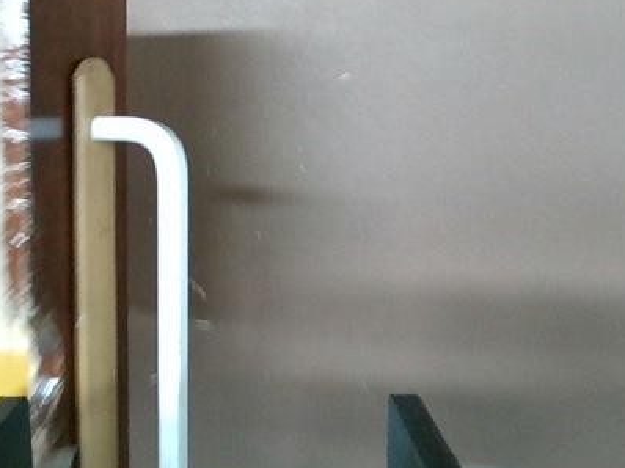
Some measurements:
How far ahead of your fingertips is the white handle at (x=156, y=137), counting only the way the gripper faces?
About 3.1 centimetres
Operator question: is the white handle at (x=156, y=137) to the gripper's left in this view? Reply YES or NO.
YES
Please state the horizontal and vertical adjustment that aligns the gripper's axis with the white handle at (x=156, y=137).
Left by 1.9 centimetres and up by 7.5 centimetres
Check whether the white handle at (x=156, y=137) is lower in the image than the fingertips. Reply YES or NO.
NO
